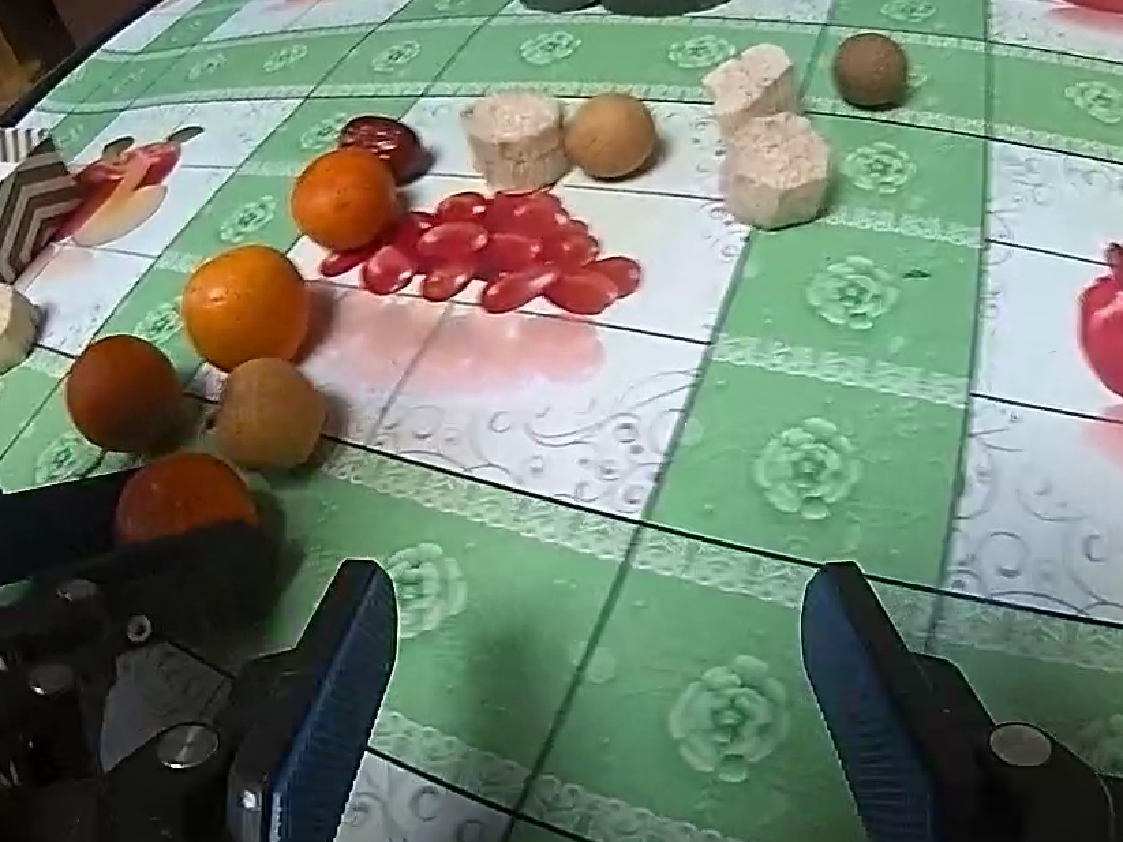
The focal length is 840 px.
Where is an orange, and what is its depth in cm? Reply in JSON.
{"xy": [246, 305], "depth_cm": 19.5}
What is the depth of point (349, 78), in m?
0.319
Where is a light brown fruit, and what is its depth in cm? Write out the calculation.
Pixel: (269, 422)
Opposite edges: (256, 470), (284, 360)
Apparent size = sqrt((284 - 256)**2 + (470 - 360)**2) = 114 px
True size ~ 2.5 cm
Depth = focal length * true size / apparent size = 840 * 2.5 / 114 = 18.4 cm
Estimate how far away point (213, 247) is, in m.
0.260
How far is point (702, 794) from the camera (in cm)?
12.4
